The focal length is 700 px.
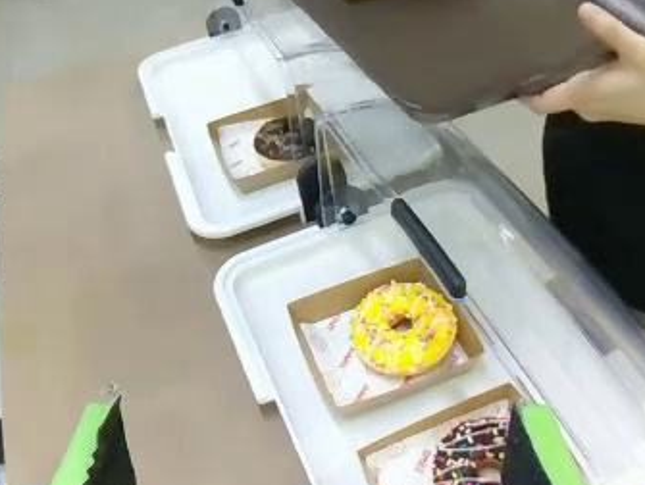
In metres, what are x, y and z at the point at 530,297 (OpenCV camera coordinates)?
(0.197, 0.052, 0.639)

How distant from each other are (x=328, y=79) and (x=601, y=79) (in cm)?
35.8

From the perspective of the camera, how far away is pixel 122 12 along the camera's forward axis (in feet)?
10.53

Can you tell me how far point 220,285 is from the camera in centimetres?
68.4

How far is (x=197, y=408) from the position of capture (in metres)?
0.62

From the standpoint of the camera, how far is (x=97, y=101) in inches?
40.66

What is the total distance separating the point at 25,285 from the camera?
764mm

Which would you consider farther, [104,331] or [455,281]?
[104,331]

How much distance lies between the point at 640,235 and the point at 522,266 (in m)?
0.16

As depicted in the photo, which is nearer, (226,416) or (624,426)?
(624,426)

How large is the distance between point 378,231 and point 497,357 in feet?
0.62

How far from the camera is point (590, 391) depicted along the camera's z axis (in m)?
0.56

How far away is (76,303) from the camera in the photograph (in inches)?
29.00

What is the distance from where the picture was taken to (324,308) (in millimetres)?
661

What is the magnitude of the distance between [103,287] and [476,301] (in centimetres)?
40.1

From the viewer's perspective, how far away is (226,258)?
0.75m

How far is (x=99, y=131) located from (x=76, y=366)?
41.9 centimetres

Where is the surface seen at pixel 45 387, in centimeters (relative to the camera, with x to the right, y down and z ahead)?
(-27.9, 14.9, 65.7)

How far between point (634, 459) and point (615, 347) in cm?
10.5

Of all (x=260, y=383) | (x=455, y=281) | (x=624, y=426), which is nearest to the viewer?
(x=455, y=281)

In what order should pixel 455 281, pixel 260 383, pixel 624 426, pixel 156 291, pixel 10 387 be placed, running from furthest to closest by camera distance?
pixel 156 291, pixel 10 387, pixel 260 383, pixel 624 426, pixel 455 281

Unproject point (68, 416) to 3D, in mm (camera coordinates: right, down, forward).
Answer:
(-244, 170, 628)
